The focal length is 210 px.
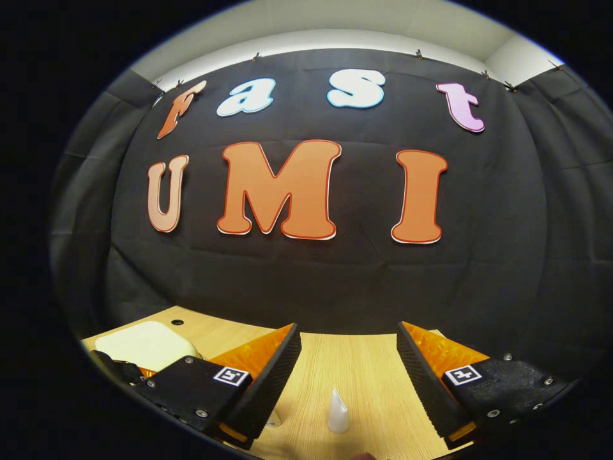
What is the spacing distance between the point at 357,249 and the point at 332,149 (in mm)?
319

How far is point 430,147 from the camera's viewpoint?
486 millimetres

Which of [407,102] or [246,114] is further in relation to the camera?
[246,114]

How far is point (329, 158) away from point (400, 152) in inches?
7.91

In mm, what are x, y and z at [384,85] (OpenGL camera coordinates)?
(220, 553, -488)

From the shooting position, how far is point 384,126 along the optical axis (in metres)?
0.503

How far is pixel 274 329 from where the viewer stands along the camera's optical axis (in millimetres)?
635

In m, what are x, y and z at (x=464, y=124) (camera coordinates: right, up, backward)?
(0.493, 0.415, -0.445)

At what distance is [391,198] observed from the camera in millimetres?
514

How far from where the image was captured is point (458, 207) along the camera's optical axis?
1.595ft

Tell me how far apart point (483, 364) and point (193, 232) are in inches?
28.78

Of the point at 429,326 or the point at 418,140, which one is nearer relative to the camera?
the point at 418,140

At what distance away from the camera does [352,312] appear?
581 mm

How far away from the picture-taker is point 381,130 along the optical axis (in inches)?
19.87

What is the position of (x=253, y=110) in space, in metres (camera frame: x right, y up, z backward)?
(-0.199, 0.445, -0.568)

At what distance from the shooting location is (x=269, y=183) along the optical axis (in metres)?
0.553

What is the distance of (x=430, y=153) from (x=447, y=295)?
51.9 centimetres

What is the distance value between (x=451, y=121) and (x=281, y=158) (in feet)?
1.839

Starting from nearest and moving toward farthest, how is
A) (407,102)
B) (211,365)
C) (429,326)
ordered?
1. (211,365)
2. (407,102)
3. (429,326)

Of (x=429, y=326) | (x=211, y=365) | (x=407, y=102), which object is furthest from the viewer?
(x=429, y=326)

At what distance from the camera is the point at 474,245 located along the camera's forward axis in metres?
0.486

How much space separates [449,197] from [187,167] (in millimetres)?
850
